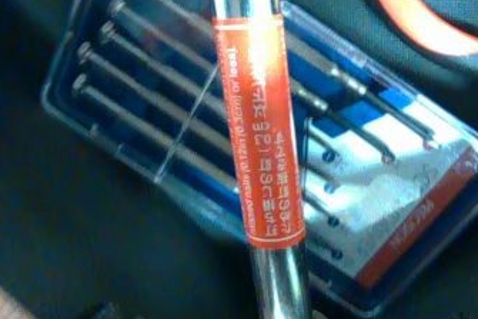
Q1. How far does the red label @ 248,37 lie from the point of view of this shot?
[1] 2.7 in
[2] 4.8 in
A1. [1]

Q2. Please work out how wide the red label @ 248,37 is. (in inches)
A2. 0.4 in

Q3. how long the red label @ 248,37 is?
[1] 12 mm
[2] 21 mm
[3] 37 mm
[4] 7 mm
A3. [3]

